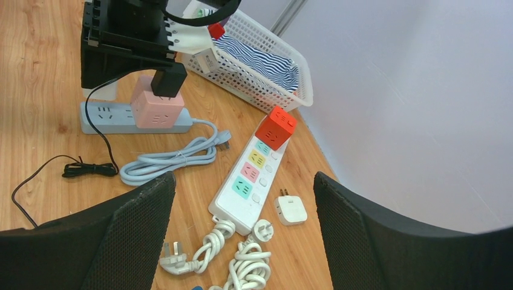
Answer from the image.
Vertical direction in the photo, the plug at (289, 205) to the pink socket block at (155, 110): up.
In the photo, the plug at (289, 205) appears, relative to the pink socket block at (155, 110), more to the right.
